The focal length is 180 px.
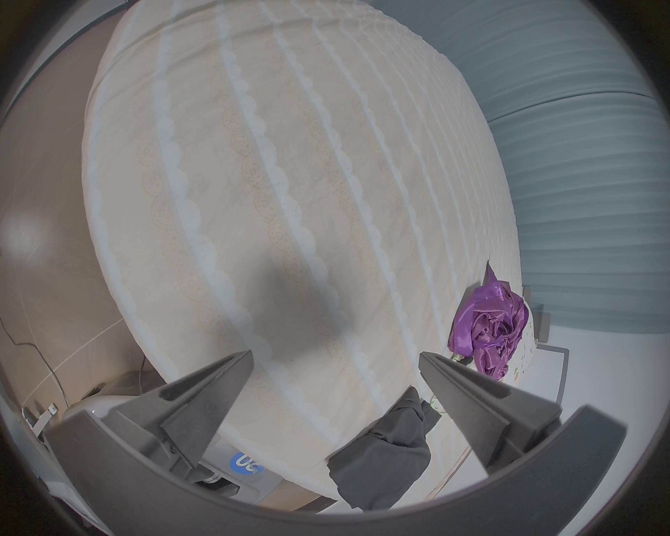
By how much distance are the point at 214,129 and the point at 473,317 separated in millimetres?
460

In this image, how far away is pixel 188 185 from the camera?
106 mm

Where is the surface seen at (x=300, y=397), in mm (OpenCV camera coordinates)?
(-32, 125, 150)

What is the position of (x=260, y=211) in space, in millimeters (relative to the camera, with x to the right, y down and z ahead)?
(-58, -44, 135)

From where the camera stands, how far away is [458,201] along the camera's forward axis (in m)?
0.305

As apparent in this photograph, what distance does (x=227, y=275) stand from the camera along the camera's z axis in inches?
4.83

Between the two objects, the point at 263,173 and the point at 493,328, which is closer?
the point at 263,173

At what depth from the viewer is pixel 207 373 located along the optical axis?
0.201 feet

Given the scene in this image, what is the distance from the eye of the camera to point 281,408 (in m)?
0.140

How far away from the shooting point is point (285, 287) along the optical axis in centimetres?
14.6

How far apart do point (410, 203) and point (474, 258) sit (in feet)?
0.815

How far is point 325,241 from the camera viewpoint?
16.3 cm

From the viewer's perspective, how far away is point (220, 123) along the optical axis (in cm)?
11.2

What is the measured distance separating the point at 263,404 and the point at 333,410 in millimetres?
80

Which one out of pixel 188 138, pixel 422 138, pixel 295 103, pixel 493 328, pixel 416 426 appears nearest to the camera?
pixel 188 138

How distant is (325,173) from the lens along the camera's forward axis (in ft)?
0.532

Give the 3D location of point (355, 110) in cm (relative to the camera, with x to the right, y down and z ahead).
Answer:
(2.7, -19.6, 18.0)

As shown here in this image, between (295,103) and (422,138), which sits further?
(422,138)

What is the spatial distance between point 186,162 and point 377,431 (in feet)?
1.172

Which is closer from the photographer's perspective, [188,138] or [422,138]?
[188,138]

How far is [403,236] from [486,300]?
254 millimetres

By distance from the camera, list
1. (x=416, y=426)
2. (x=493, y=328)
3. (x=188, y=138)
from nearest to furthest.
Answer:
(x=188, y=138) → (x=416, y=426) → (x=493, y=328)

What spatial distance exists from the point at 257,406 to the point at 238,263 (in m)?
0.127
